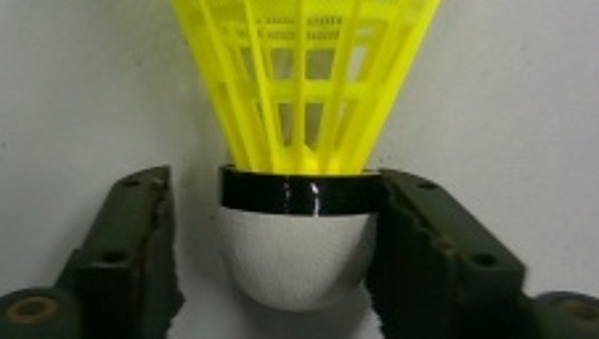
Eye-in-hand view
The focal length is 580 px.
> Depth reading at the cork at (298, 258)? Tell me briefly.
80 mm, roughly.
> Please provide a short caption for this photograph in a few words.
Badminton birdie between gripper jaws
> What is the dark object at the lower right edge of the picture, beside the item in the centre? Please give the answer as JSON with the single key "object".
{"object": "gripper jaw"}
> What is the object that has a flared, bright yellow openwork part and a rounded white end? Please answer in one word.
Shuttlecock
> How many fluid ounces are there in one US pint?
There are 16 US fluid ounces in one US pint.
